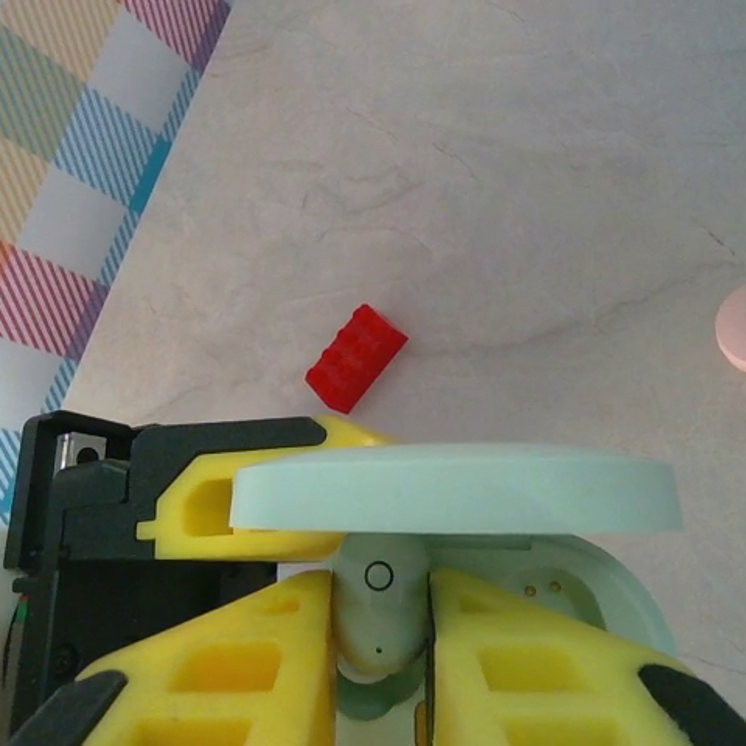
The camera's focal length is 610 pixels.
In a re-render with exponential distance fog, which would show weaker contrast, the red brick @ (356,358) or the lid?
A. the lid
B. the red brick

B.

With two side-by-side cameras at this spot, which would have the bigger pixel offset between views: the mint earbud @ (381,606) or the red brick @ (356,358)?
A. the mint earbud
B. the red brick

A.

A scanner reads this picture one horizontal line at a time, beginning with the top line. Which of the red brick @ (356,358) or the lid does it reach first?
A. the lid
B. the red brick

B.

